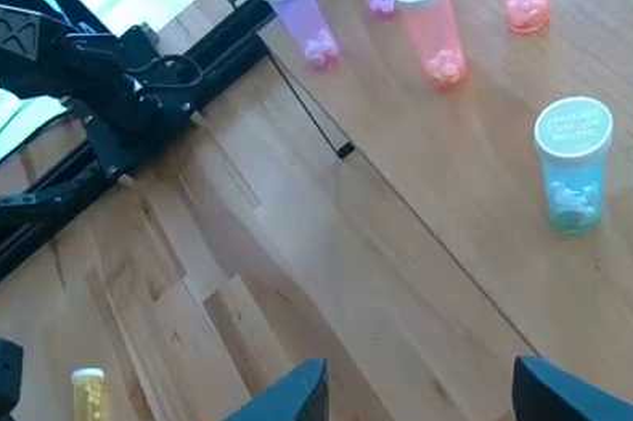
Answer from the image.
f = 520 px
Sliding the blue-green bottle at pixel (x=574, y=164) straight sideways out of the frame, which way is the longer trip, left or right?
left
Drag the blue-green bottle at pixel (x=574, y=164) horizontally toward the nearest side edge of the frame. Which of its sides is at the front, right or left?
right
